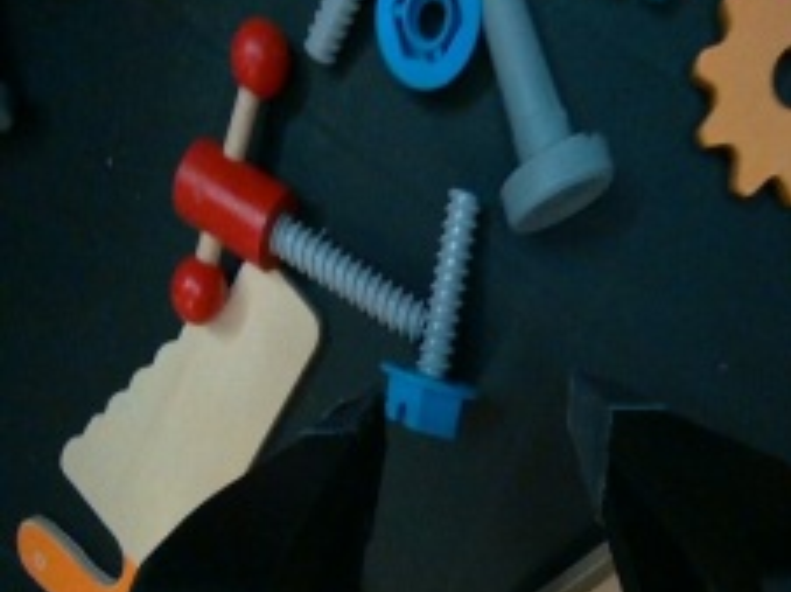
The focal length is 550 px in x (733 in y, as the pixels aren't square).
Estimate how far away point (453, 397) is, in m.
0.172
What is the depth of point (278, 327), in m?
0.207
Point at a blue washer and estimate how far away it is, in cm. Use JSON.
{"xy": [432, 1], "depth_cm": 17.6}
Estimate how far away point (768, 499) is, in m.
0.080
